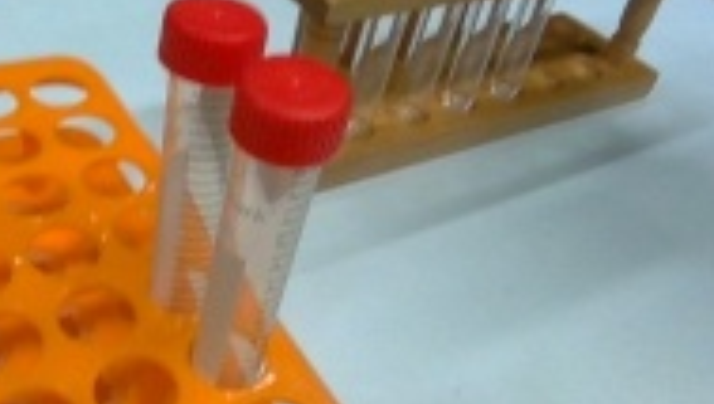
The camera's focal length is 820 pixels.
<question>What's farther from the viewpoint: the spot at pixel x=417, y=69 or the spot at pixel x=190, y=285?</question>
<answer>the spot at pixel x=417, y=69</answer>
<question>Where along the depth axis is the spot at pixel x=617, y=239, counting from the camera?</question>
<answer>roughly 0.34 meters</answer>
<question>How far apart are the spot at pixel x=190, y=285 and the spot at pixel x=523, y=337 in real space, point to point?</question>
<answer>roughly 0.14 meters</answer>
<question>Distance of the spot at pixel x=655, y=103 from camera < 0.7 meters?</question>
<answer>yes</answer>
